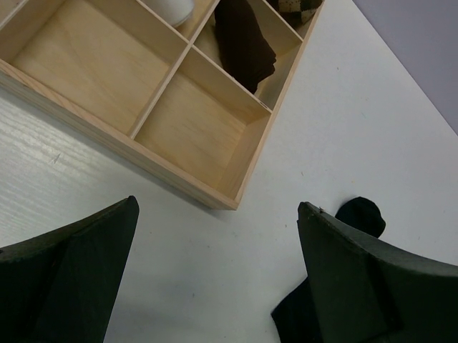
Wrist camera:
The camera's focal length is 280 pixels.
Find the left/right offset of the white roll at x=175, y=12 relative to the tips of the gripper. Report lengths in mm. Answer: Seen from the wrist camera, the white roll at x=175, y=12 is offset from the fingertips by 46 mm to the left.
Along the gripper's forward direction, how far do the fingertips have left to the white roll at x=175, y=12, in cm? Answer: Moving straight along its axis, the tool tip reaches the level of the white roll at x=175, y=12 after 20.3 cm.
